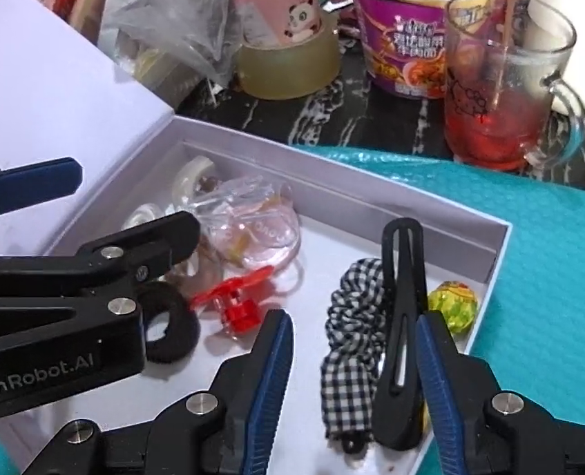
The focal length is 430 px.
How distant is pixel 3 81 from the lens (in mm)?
234

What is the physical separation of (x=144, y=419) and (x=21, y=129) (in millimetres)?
192

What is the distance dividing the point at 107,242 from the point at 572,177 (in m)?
0.302

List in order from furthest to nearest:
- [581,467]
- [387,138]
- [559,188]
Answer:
[387,138]
[559,188]
[581,467]

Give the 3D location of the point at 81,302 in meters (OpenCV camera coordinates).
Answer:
(-0.052, 0.016, 0.094)

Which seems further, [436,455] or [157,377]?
[157,377]

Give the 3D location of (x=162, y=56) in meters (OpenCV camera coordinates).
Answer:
(-0.114, -0.149, 0.326)

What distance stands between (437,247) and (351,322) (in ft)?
0.207

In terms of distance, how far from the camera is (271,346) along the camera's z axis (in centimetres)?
10.3

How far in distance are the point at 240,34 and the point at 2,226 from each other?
0.222 metres

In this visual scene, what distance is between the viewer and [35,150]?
231mm

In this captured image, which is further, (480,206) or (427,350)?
(480,206)

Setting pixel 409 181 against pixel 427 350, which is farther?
pixel 409 181

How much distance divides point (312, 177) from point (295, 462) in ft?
0.499

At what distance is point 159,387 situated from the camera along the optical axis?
0.221 m

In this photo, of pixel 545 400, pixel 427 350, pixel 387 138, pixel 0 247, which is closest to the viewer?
pixel 427 350

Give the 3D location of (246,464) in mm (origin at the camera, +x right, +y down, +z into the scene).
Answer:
(-10, 42, 71)

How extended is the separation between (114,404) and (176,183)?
0.460 ft

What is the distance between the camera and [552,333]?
0.634 ft

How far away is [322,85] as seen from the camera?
0.368 meters

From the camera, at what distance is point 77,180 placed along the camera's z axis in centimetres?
19.3

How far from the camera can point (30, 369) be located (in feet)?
0.262

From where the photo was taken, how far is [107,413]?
0.216m
